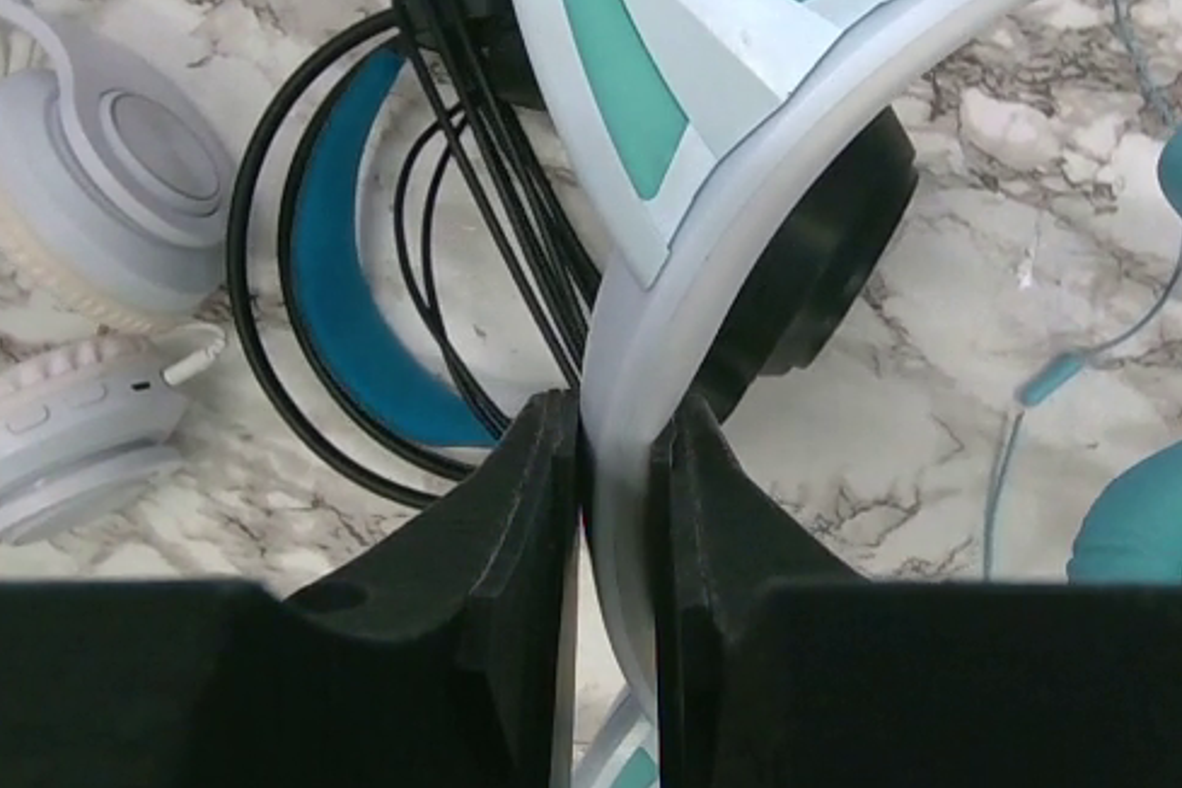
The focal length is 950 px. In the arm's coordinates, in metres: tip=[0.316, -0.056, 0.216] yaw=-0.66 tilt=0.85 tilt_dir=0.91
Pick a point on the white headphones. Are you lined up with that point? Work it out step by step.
White headphones: pixel (88, 165)
Spot straight below the gripper: (625, 416)
Gap right in the image ≈ -0.166 m
Gap up in the image ≈ 0.055 m
Image right, in the arm's axes = (cos(yaw), sin(yaw)) = (cos(-0.66), sin(-0.66)) = (0.790, -0.613)
Image up, in the arm's axes = (-sin(yaw), cos(yaw)) = (0.613, 0.790)
Move = gap right · image right + gap up · image up = -0.166 · (0.790, -0.613) + 0.055 · (0.613, 0.790) = (-0.097, 0.145) m
Target = tip + move = (0.316, -0.056) + (-0.097, 0.145) = (0.219, 0.089) m
Distance to move = √((-0.097)² + 0.145²) = 0.174 m
Lined up (within 0.02 m)? 0.174 ≥ 0.02, so no
